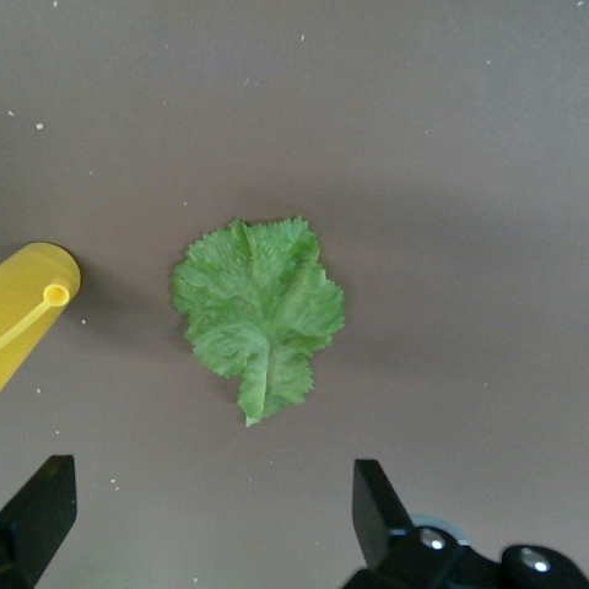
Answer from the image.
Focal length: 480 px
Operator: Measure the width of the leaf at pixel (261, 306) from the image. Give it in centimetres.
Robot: 10.7 centimetres
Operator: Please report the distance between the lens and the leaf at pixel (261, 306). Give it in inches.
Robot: 13.2 inches
